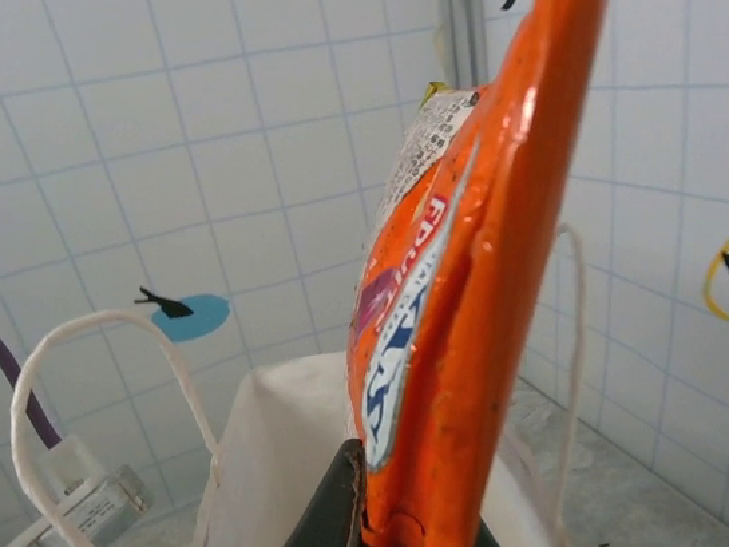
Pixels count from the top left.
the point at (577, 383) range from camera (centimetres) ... 59.8
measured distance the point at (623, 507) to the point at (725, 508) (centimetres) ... 9.0
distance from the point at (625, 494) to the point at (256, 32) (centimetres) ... 58.3
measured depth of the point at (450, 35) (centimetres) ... 58.8
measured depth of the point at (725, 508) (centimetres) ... 47.2
